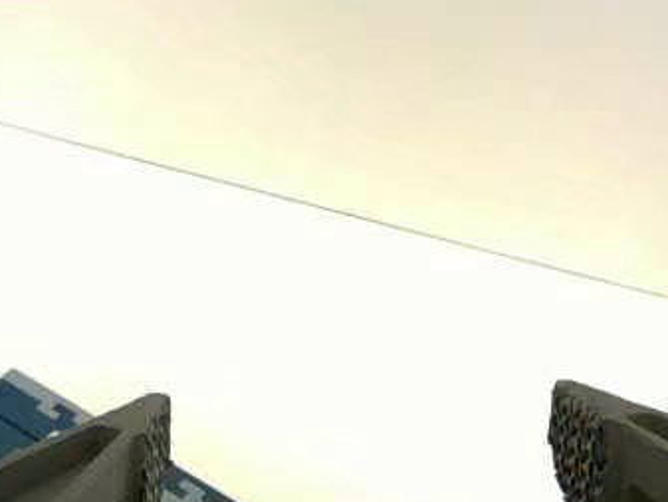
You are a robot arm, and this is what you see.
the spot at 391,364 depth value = 65 cm
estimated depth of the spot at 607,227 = 70 cm
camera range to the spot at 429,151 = 72 cm
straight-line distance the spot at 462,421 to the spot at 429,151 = 23 cm
